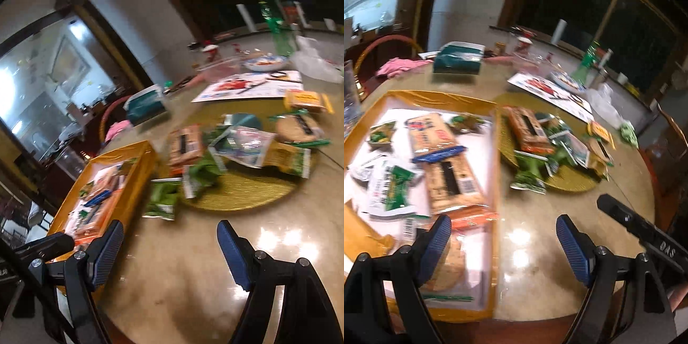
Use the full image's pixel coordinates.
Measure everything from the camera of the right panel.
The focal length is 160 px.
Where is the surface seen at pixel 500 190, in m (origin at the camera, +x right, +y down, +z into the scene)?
(-0.024, 0.029, 0.260)

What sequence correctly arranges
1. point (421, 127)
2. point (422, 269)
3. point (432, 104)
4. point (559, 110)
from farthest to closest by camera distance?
point (559, 110), point (432, 104), point (421, 127), point (422, 269)

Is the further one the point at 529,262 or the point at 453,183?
the point at 529,262

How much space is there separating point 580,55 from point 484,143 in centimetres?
160.4

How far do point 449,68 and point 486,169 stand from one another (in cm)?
34.8

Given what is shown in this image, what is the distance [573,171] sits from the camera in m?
0.32

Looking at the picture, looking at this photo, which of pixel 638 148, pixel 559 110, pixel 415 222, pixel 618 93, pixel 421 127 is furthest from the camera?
pixel 618 93

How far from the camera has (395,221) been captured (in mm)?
144

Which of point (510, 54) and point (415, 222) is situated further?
point (510, 54)

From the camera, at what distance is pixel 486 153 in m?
0.25

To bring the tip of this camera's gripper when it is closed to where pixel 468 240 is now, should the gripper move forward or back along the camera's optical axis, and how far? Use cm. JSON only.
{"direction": "forward", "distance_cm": 3.6}

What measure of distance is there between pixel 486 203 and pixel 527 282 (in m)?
0.14

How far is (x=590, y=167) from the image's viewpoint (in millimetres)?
306

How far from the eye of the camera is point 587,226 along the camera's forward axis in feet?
0.90

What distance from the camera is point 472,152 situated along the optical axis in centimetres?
24.1

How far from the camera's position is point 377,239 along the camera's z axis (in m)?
0.11

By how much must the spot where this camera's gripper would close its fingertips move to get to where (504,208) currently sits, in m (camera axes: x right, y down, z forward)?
(-0.006, 0.018, 0.113)

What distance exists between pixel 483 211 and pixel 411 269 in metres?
0.10

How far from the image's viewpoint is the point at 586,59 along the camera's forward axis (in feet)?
2.13

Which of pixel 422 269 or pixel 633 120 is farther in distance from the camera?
pixel 633 120

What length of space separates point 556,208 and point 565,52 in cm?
158.7

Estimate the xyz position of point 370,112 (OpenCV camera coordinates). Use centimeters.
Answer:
(-23.8, -10.1, 17.4)

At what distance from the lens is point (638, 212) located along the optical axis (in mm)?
350

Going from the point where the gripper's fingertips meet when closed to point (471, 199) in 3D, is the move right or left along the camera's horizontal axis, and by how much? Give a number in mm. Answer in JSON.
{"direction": "left", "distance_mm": 31}

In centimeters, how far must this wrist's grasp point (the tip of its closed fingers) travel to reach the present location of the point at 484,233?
6.3

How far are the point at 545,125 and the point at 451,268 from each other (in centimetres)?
30.8

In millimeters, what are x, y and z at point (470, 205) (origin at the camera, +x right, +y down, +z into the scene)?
(-42, 32, 144)
